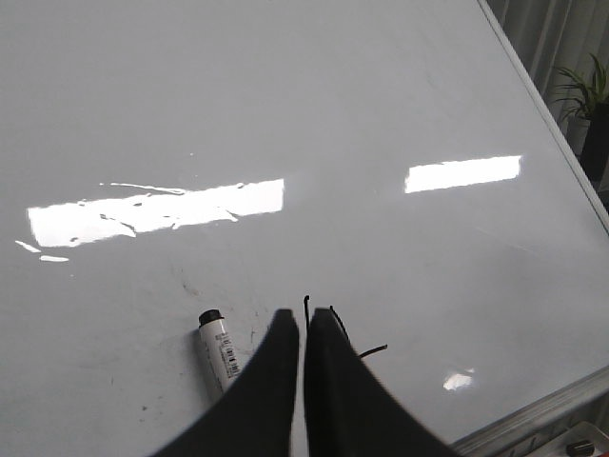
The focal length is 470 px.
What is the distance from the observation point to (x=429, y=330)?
0.378 meters

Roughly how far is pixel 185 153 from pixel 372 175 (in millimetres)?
169

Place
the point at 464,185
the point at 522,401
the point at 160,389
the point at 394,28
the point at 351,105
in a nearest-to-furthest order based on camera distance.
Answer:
the point at 160,389 → the point at 522,401 → the point at 351,105 → the point at 464,185 → the point at 394,28

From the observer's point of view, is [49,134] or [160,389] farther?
[49,134]

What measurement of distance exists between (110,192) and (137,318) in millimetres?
84

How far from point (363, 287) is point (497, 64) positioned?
40.7 centimetres

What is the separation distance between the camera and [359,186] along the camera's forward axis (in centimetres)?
41.0

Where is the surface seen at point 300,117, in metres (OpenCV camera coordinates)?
(-0.004, -0.081, 0.412)

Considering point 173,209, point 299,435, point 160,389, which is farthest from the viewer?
point 173,209

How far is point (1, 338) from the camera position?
0.247 meters

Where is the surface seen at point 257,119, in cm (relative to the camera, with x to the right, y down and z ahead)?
(-3.9, -7.4, 38.8)

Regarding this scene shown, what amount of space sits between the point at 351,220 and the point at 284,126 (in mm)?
98

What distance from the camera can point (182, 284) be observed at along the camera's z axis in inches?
11.88

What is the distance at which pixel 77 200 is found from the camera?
294 millimetres

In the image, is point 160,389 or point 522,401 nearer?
point 160,389

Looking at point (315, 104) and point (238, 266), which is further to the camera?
point (315, 104)

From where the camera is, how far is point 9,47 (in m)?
0.315

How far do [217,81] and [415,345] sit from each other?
0.263 m

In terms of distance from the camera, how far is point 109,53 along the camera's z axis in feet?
1.145

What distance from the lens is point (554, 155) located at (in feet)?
1.917

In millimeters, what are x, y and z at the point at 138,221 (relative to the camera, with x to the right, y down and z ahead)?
(-108, 8, 306)

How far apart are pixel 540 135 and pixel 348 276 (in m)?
0.371

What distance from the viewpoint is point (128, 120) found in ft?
1.094
